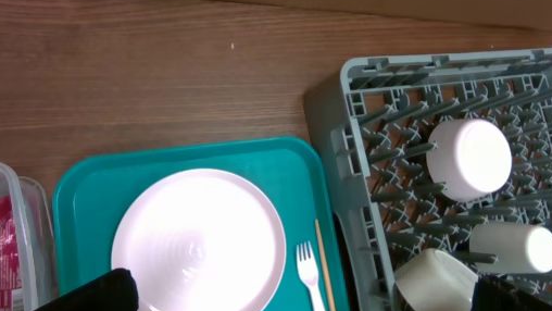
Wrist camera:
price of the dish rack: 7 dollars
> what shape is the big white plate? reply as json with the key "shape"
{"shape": "round"}
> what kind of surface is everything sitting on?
a brown wooden surface
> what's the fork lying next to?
the fork is between the white plate and a thin wooden stick.
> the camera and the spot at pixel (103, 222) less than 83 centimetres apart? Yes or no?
Yes.
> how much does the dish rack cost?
7 dollars
